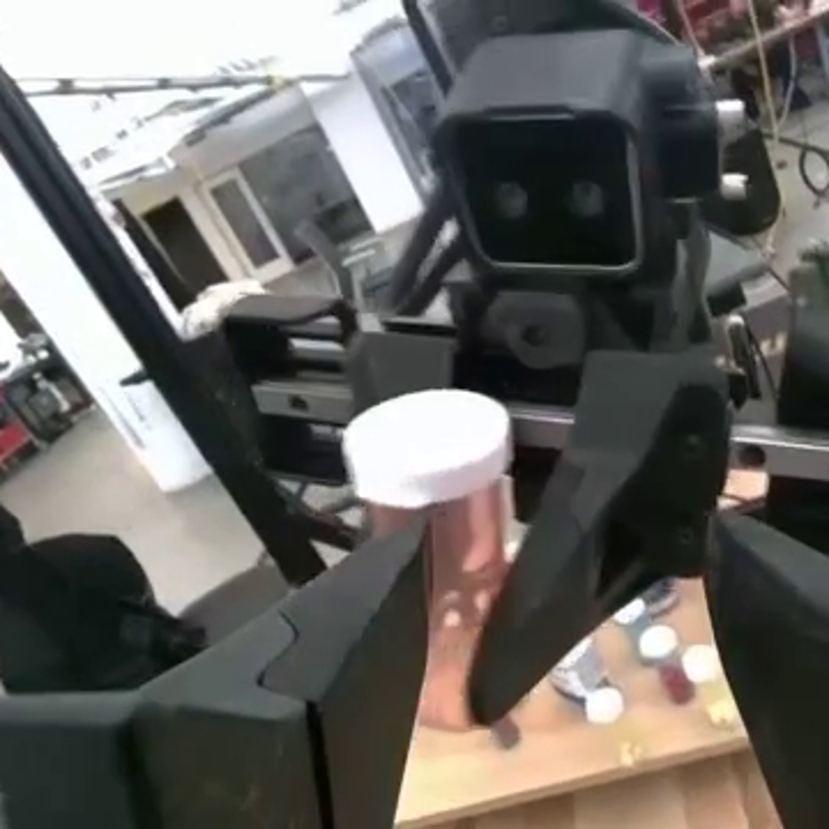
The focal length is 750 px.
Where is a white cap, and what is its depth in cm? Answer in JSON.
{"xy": [427, 445], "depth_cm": 11.9}
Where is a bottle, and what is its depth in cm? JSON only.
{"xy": [662, 641], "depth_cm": 56.8}
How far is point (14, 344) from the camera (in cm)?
510.2
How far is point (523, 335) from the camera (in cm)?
18.6
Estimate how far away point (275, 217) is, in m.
5.09
